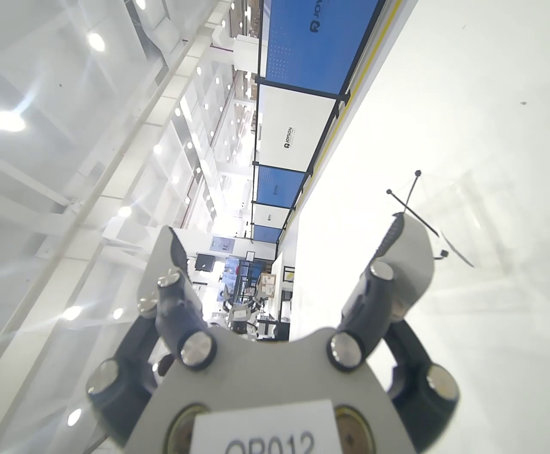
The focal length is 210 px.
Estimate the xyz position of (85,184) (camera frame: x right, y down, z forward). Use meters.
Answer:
(-3.528, -0.605, 3.499)

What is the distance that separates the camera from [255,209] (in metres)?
4.30

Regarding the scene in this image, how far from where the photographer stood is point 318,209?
2.137 ft

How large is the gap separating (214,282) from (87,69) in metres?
4.91

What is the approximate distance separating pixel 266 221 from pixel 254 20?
5.37m

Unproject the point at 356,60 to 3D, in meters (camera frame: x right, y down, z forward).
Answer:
(0.767, -1.525, 1.882)

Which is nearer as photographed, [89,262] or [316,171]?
[316,171]

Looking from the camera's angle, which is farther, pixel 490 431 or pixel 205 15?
pixel 205 15

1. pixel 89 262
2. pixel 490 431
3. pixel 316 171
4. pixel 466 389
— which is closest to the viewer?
pixel 490 431

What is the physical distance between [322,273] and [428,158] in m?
0.36

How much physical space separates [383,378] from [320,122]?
8.777 feet

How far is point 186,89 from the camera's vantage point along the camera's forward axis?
4.61 meters

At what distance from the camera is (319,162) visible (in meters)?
2.93

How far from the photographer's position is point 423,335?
198 millimetres

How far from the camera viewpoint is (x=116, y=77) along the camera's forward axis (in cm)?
345.0

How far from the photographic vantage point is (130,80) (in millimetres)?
3721

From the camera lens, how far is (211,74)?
5228 millimetres

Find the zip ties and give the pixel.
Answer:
(421, 219)
